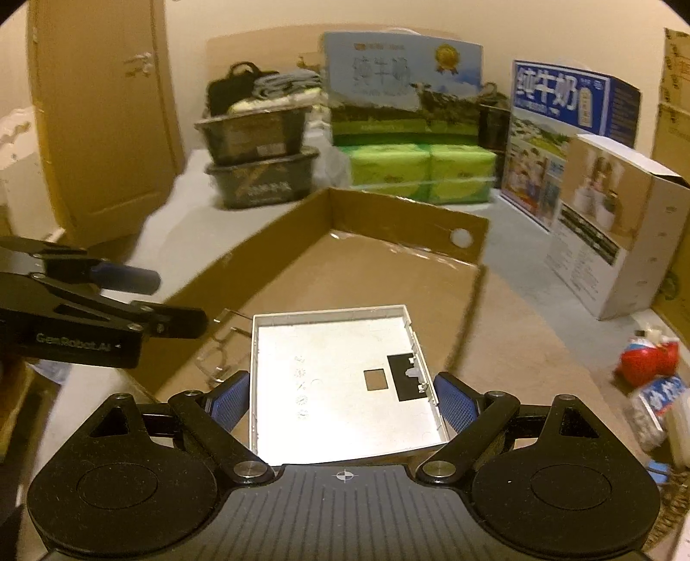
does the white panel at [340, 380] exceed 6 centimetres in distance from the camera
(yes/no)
yes
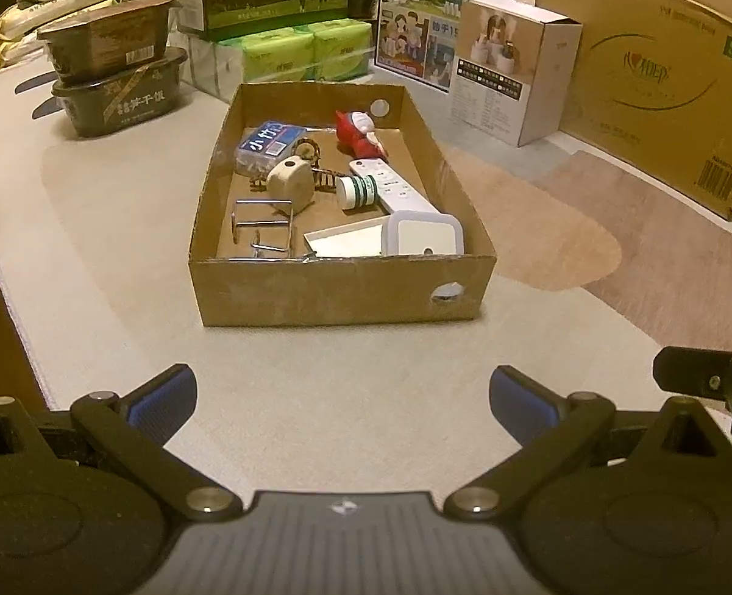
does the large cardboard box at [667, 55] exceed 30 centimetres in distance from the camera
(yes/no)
yes
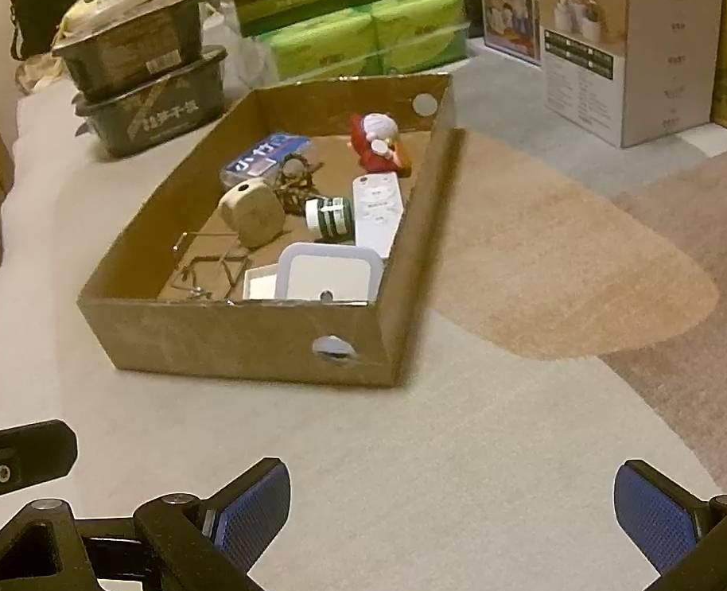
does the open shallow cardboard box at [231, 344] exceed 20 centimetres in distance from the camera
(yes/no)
yes
